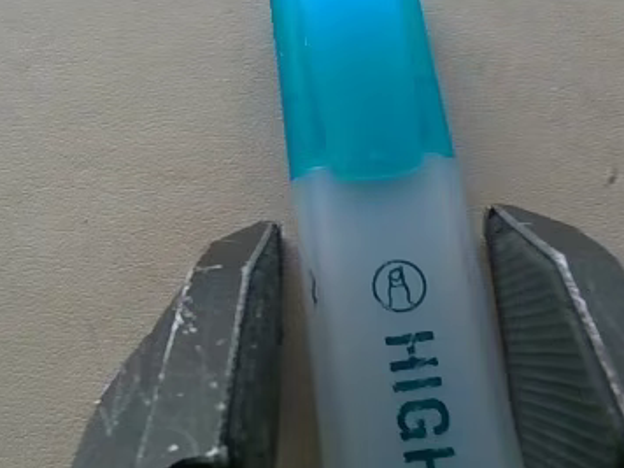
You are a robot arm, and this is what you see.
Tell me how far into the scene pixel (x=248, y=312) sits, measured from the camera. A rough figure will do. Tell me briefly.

Maybe 3 inches.

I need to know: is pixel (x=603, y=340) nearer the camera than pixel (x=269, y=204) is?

Yes.

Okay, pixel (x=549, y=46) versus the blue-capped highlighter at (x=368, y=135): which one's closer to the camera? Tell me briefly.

It looks like the blue-capped highlighter at (x=368, y=135) is nearer.

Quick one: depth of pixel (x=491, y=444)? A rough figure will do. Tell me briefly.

Close to 3 inches.

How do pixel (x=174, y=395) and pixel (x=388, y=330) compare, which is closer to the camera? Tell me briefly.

Pixel (x=174, y=395) is closer to the camera.

